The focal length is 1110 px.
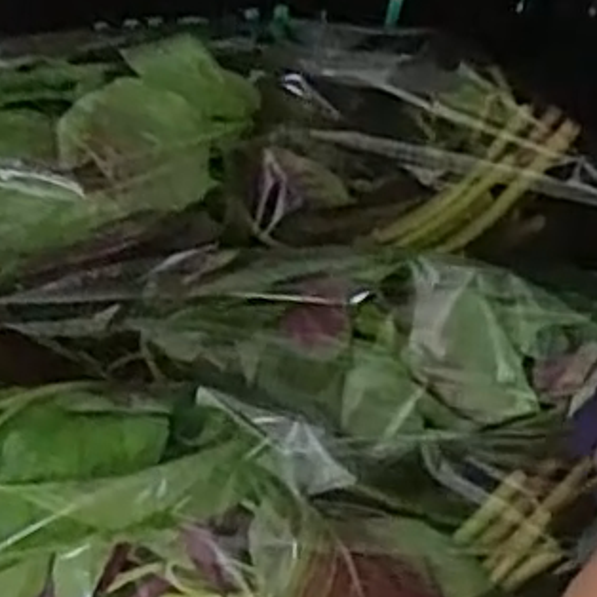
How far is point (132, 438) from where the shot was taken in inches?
12.66

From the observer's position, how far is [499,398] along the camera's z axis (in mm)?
345

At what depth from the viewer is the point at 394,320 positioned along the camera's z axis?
0.37m

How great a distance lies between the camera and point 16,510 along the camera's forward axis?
0.30 metres

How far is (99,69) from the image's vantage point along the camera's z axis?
0.37 meters

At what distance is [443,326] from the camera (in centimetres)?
36.2

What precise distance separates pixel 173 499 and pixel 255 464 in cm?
2.6

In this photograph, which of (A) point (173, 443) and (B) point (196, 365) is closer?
(A) point (173, 443)

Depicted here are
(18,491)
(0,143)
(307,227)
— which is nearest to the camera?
(18,491)

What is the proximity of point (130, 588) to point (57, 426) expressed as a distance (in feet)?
0.17

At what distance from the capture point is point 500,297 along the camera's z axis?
1.193 ft

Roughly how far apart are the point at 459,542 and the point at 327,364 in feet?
0.23

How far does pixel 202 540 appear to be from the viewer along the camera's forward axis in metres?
0.32

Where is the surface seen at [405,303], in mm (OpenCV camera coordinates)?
(35, 2, 369)

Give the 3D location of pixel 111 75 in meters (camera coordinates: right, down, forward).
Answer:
(-0.061, -0.073, 0.370)

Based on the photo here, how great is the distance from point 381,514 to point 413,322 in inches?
2.55

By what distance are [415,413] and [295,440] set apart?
50 millimetres

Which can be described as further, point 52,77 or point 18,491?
point 52,77

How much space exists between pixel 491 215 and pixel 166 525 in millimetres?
182

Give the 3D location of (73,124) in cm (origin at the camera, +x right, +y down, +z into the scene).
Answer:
(-7.1, -5.5, 35.5)

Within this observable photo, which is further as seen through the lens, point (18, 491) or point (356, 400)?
point (356, 400)

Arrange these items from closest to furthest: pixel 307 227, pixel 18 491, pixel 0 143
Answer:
pixel 18 491 → pixel 0 143 → pixel 307 227

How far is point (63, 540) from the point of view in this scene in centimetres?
30.7
